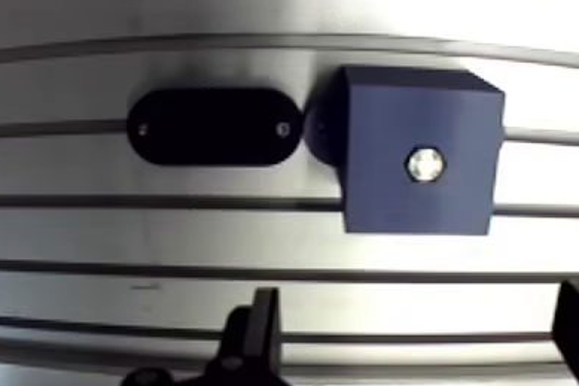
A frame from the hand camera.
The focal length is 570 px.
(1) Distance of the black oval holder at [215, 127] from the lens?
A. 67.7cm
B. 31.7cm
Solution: B.
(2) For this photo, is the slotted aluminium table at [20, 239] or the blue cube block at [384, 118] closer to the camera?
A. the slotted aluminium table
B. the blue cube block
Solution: B.
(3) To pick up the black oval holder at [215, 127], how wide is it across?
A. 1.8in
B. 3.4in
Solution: A.
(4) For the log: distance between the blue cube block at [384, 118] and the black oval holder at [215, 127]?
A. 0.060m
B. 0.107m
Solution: B.
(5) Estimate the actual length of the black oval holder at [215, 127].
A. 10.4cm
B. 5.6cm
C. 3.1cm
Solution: A.
